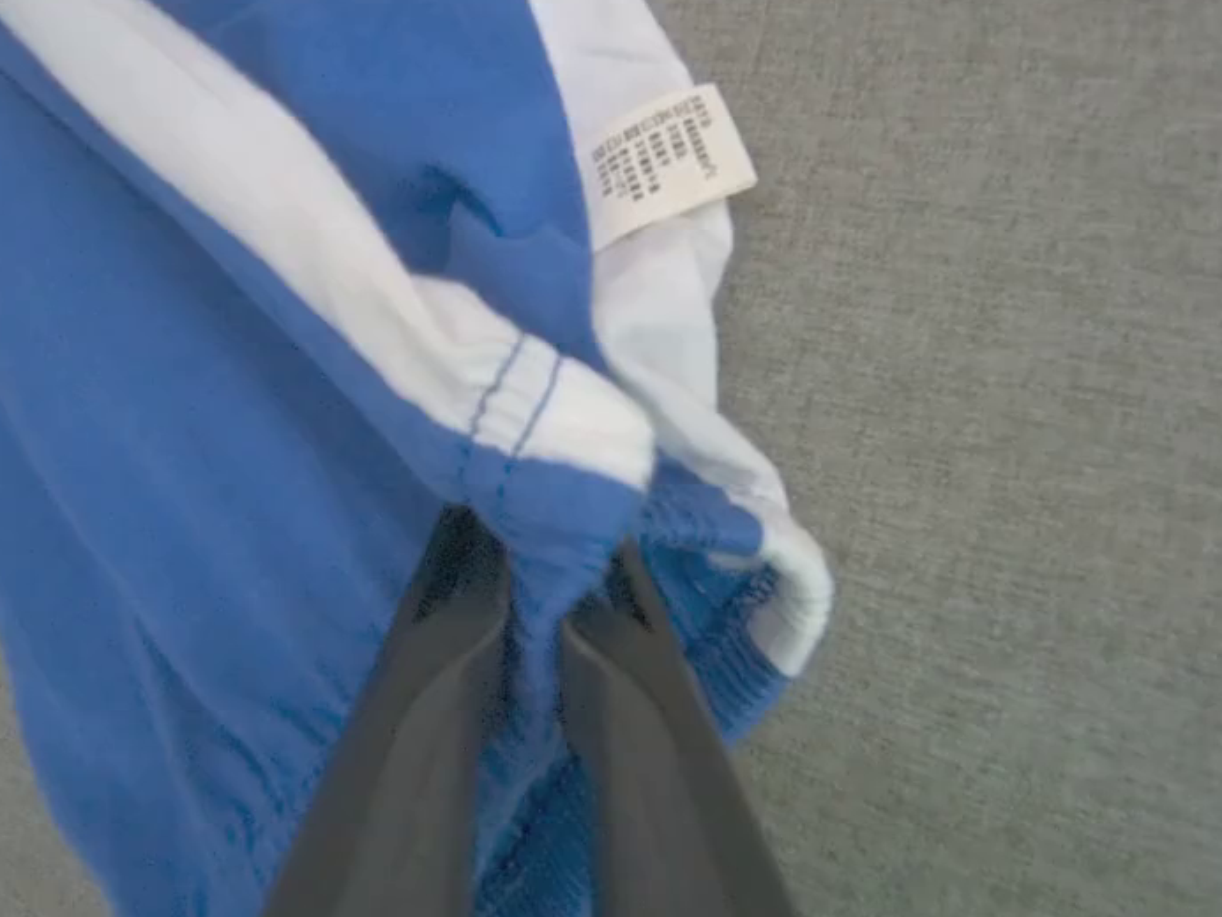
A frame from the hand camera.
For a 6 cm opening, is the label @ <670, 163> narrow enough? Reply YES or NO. YES.
